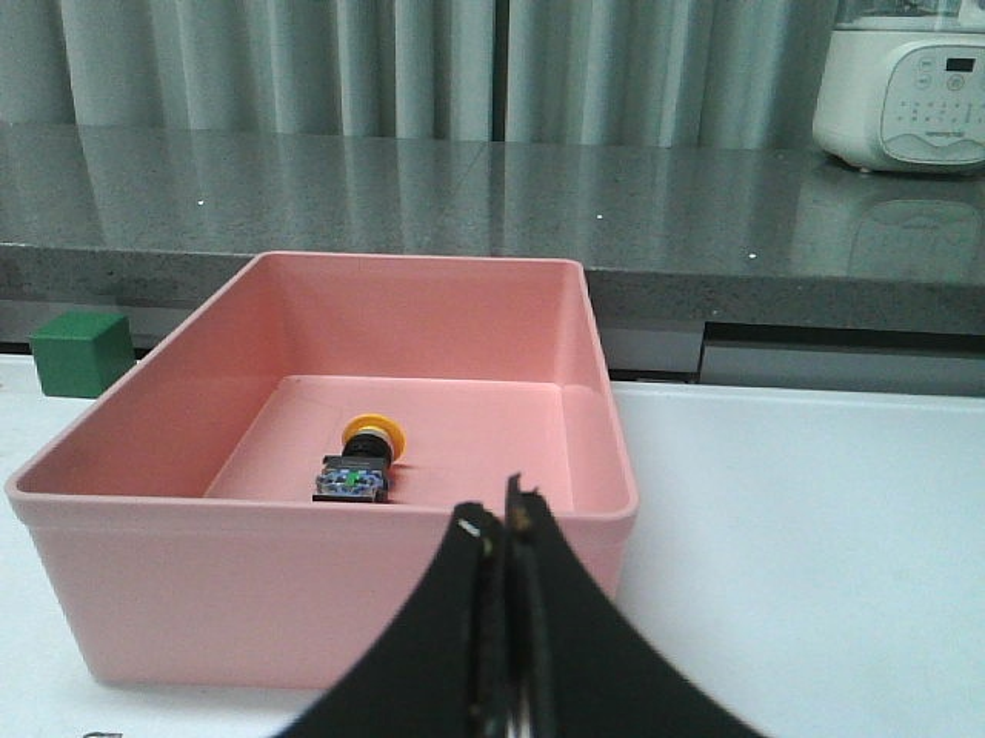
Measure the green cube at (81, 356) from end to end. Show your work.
Physical size ≈ 6.4 cm
Opposite edges: (81, 312), (81, 395)
Size in pixels = 395 − 312 = 83 px
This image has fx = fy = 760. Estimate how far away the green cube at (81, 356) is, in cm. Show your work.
Depth = focal length × physical size ÷ size in pixels = 760 × 6.4 ÷ 83 = 58.6 cm
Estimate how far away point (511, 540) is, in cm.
9.7
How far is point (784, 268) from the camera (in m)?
0.584
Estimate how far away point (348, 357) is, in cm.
58.9
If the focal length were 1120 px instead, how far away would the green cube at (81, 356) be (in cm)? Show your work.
Depth = focal length × physical size ÷ size in pixels = 1120 × 6.4 ÷ 83 = 86.4 cm
